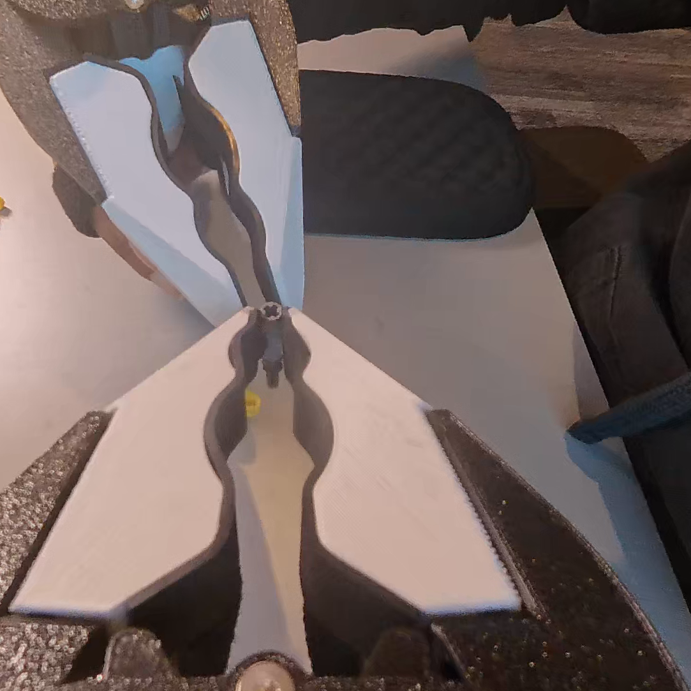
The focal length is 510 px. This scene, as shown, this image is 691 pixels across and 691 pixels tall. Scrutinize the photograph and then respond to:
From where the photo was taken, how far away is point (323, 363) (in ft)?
0.362

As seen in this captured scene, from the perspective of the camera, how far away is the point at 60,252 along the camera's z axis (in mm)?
244

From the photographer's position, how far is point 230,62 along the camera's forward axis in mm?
162

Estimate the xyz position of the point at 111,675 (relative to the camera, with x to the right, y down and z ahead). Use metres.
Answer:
(-0.027, 0.038, 0.054)

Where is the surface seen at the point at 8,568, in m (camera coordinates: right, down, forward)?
(-0.045, 0.030, 0.061)

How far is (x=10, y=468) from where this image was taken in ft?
0.606

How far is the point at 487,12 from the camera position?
0.347 m

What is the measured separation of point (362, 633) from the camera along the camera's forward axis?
7.1 cm

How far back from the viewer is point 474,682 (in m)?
0.058

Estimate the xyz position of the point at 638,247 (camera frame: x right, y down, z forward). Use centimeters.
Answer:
(13.6, -4.6, 27.3)

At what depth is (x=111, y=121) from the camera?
149 mm

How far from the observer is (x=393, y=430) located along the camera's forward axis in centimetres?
9.4
